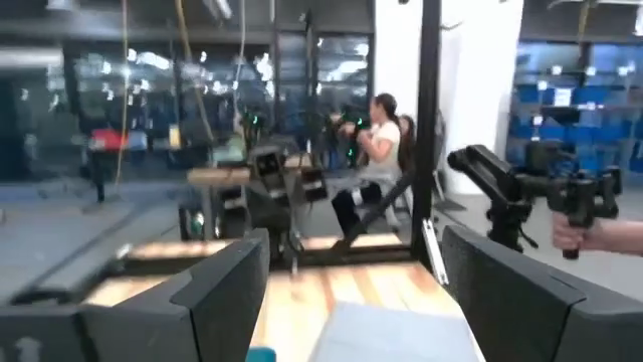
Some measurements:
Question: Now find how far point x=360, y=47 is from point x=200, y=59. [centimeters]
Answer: 209.0 centimeters.

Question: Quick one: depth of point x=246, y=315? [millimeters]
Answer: 84 millimeters.

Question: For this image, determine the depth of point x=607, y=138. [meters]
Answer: 4.701 meters.

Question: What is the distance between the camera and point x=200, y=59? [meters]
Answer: 4.110 meters.

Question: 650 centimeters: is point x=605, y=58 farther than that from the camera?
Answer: No.

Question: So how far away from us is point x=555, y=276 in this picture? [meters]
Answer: 0.069 meters.

